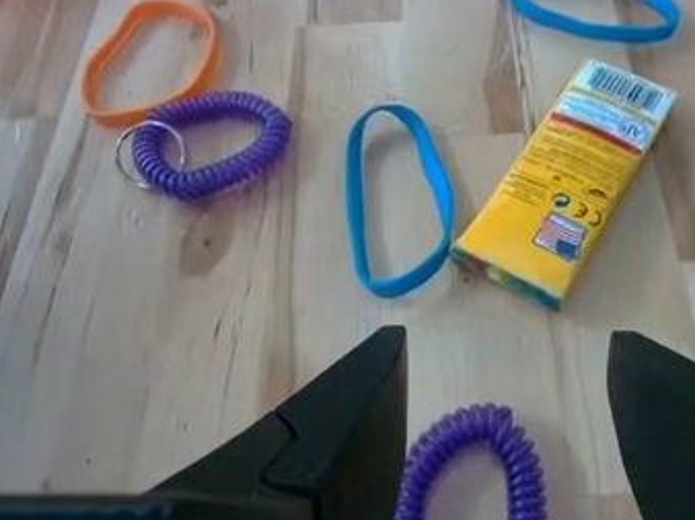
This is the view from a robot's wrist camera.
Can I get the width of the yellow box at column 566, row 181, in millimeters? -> About 36 millimeters.
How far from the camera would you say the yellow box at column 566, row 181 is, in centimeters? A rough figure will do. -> About 21 centimeters.
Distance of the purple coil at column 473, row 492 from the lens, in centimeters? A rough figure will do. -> About 18 centimeters.
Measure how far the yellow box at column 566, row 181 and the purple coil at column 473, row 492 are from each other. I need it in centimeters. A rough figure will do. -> About 10 centimeters.
